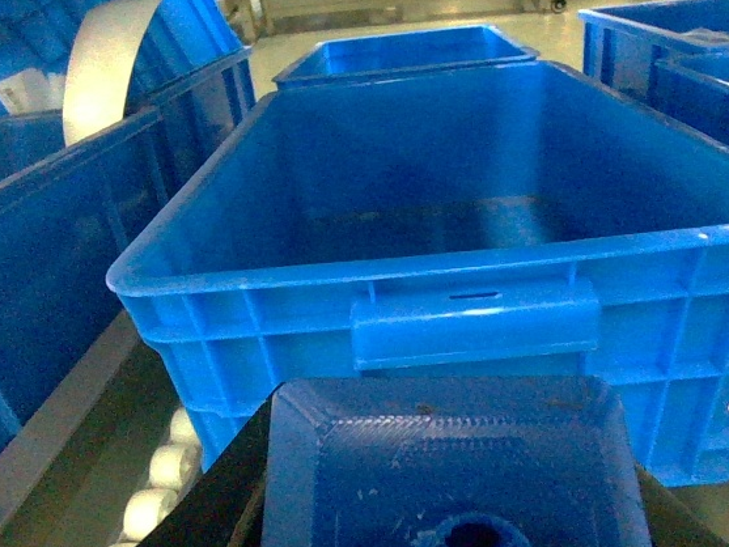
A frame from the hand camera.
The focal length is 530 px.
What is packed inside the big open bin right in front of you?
Nothing is visible in it; the bin looks empty.
Check the photo: how much farther is pixel (79, 9) than pixel (255, 372)? Report lengths in cm. No need to be exact. Just the number.
36
How far is the crate @ (477, 291) from me, looking through this camera? Report lengths in cm. No need to be exact. Just the number.
22
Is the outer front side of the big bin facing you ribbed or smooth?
Ribbed
What's the z-distance of pixel (47, 406) from the camera? Report lengths in cm. No need to be exact. Just the number.
39
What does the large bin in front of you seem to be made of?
Hard plastic
